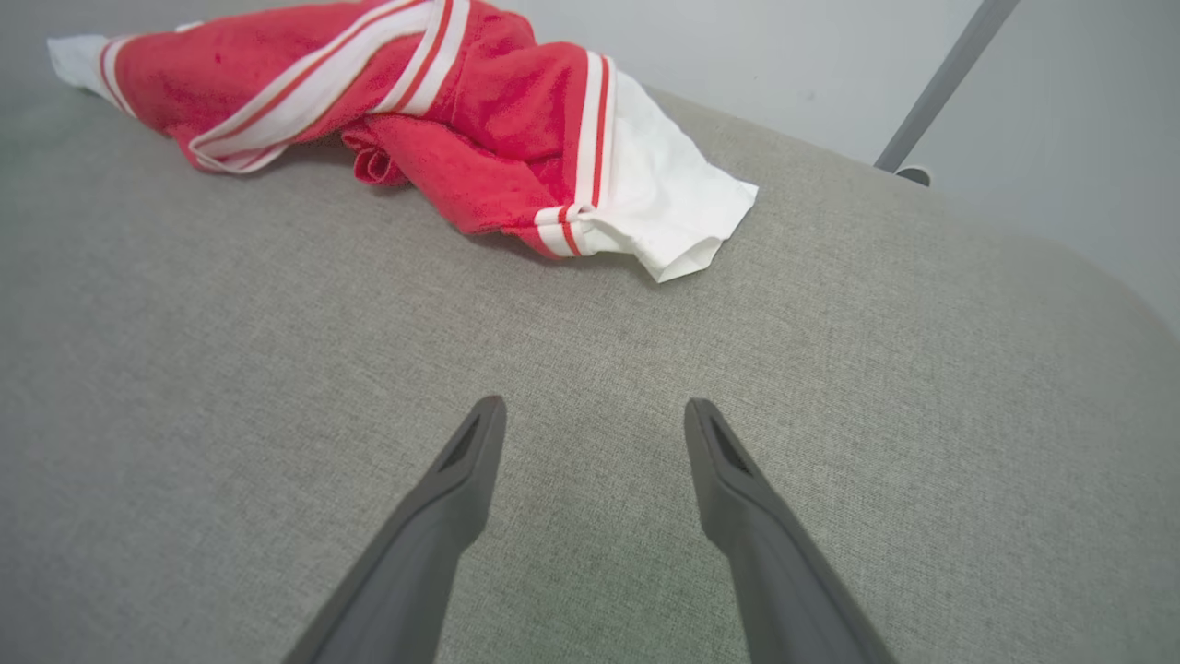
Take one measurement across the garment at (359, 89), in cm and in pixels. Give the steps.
Actual size ≈ 34.9 cm
Edges: (141, 35), (757, 189)
Size in the image = √((757 − 141)² + (189 − 35)²) = 635 px
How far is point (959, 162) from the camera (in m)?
0.54
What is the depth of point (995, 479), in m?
0.21
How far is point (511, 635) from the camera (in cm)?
15.9
